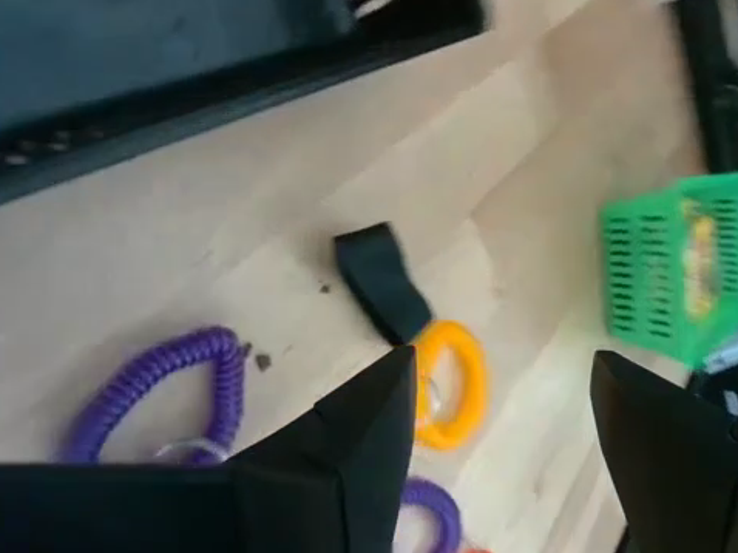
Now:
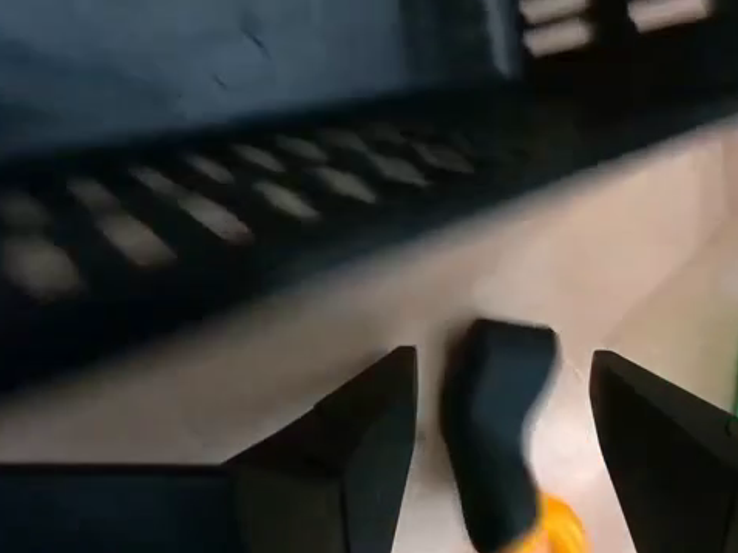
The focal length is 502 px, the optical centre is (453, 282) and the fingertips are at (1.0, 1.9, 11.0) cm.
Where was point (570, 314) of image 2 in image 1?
[422, 209]
